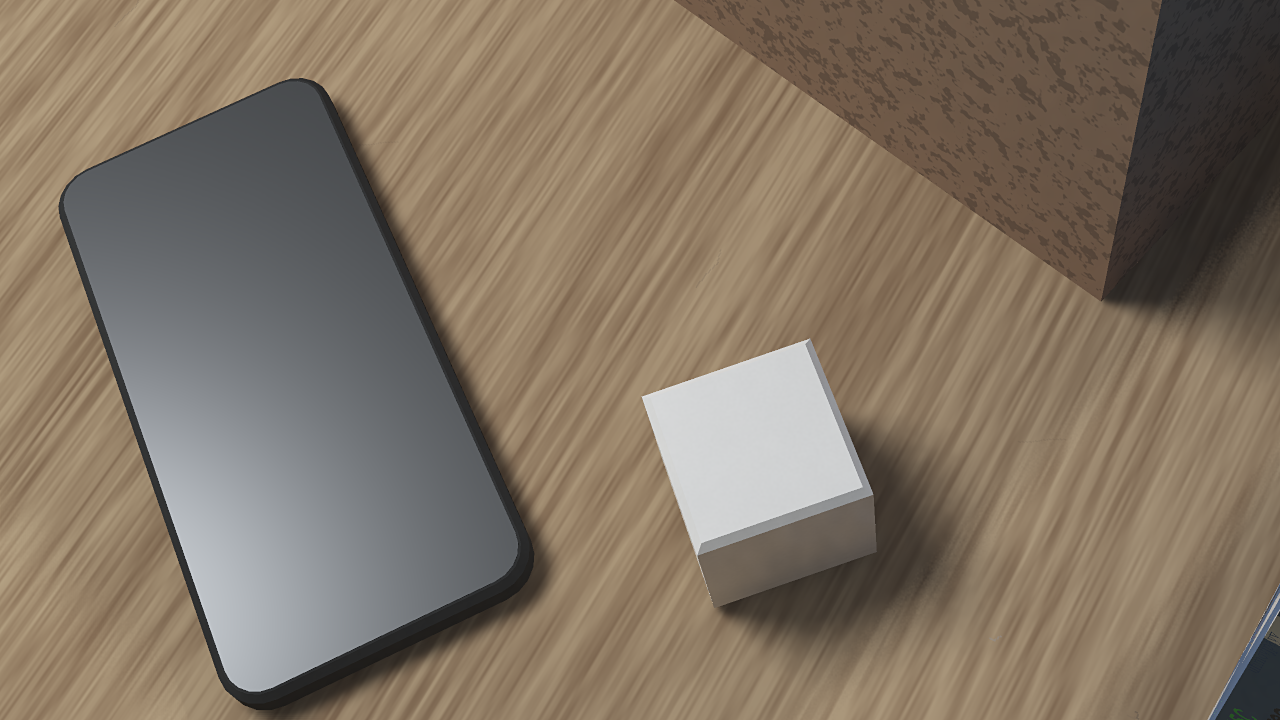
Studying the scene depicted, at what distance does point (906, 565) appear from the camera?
0.36 meters

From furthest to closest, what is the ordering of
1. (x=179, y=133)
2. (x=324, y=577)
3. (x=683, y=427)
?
(x=179, y=133)
(x=324, y=577)
(x=683, y=427)

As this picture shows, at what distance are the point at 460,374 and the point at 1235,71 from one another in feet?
0.56

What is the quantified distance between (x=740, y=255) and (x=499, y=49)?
0.08m

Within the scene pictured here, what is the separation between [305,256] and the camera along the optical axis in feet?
1.30

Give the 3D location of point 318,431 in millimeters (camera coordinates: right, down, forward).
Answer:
(-68, 15, 377)

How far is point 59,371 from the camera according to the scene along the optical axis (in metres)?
0.40

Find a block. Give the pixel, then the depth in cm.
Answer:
[763, 472], 33.1 cm

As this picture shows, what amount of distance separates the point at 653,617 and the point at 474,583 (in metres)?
0.04

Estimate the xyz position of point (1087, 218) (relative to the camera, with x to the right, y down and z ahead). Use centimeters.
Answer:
(8.8, -2.8, 35.2)

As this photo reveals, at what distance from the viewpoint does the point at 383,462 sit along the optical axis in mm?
372

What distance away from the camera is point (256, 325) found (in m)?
0.39

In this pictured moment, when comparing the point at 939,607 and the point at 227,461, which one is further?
the point at 227,461

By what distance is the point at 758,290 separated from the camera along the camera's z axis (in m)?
0.39

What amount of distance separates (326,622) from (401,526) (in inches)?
0.96

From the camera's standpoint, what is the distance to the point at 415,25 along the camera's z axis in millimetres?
431

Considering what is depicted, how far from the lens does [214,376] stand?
1.269 ft

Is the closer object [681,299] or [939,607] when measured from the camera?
[939,607]
